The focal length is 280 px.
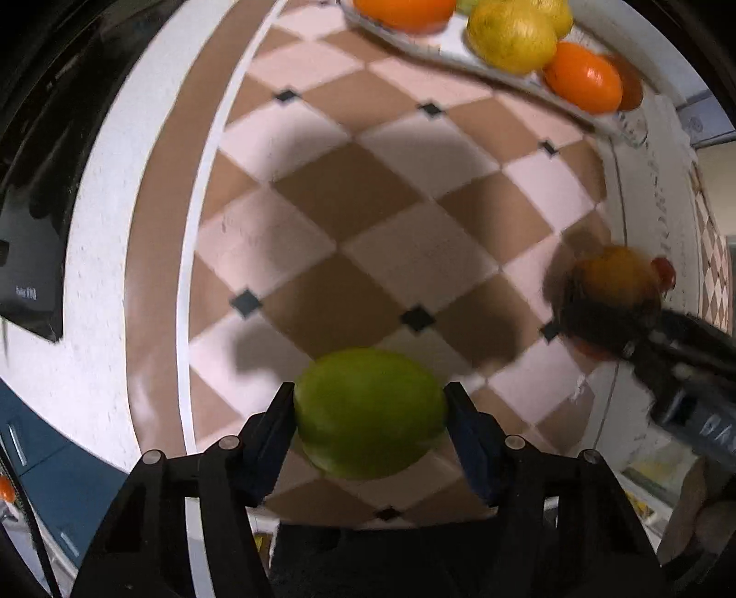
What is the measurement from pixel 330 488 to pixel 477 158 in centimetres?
18.8

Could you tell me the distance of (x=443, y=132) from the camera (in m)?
0.120

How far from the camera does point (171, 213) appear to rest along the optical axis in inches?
4.40

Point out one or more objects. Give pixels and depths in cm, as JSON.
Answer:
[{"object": "counter", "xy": [349, 193], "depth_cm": 11.9}, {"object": "green fruit", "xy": [370, 411], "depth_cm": 9.4}]

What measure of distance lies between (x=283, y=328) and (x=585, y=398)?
0.608 ft

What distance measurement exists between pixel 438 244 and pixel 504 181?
54mm

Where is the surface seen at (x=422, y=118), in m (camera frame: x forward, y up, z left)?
(0.119, 0.099, -0.027)

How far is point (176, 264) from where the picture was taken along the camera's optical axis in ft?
0.374

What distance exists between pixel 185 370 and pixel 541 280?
189 mm

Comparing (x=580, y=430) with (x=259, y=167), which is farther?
(x=580, y=430)

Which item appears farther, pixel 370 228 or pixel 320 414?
pixel 370 228

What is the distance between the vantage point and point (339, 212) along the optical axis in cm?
11.9

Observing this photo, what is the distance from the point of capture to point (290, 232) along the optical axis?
0.118m

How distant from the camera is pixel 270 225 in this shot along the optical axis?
0.117 metres

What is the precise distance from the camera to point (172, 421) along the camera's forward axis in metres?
0.118

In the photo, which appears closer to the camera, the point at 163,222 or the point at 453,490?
the point at 163,222

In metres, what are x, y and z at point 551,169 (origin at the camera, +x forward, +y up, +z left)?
(0.126, 0.084, -0.107)

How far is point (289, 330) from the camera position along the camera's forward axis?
121 mm
